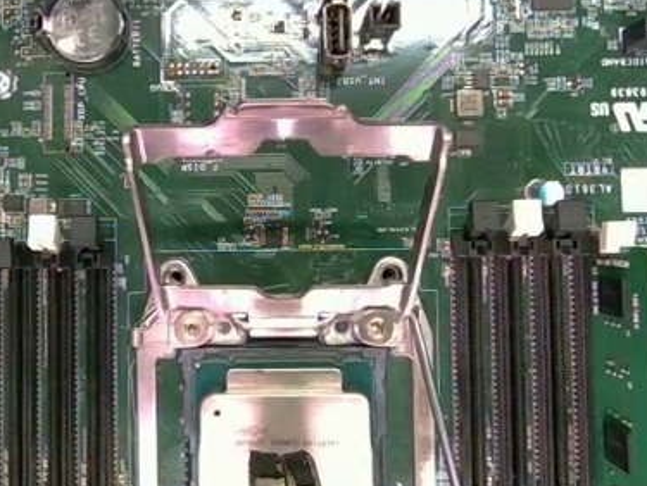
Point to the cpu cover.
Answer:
(285,133)

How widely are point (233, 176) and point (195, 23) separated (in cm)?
4.2

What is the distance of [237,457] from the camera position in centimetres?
17.0

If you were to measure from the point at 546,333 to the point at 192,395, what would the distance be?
90mm

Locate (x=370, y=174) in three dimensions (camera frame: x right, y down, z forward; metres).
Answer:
(0.012, -0.018, 0.180)

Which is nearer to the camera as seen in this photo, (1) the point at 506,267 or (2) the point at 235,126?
(2) the point at 235,126

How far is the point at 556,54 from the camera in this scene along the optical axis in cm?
18.3

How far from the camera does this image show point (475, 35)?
7.15 inches

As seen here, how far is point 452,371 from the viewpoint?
181 mm

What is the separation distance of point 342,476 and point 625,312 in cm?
7.6

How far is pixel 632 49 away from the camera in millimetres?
182

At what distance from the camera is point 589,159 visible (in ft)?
0.604

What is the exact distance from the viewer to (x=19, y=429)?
0.564 feet

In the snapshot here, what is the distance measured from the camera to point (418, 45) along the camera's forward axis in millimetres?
180

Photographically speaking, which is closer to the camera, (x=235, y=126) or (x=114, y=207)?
(x=235, y=126)

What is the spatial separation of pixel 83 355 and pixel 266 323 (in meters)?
0.048

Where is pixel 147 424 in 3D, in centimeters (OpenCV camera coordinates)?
(-4.6, 4.7, 17.5)

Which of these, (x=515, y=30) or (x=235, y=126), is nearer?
(x=235, y=126)
